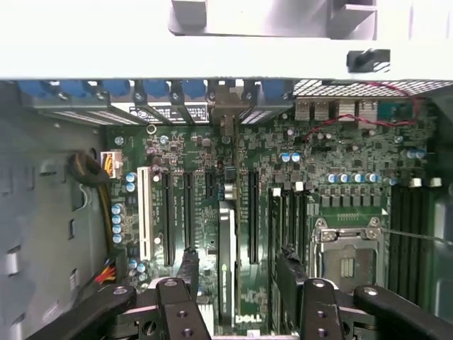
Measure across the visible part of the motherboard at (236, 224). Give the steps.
Actual size ≈ 27.4 cm
Edges: (113, 240), (391, 205)
Size in the image = √((391 − 113)² + (240 − 205)²) = 280 px
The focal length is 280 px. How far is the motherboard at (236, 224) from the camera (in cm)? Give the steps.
Depth = focal length × actual size / size in the image = 280 × 27.4 / 280 = 27.4 cm
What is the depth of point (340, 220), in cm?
27.6
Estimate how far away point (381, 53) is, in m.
0.118
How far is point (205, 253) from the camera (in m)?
0.272
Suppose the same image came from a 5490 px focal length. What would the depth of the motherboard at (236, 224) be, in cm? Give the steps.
Depth = focal length × actual size / size in the image = 5490 × 27.4 / 280 = 537.2 cm
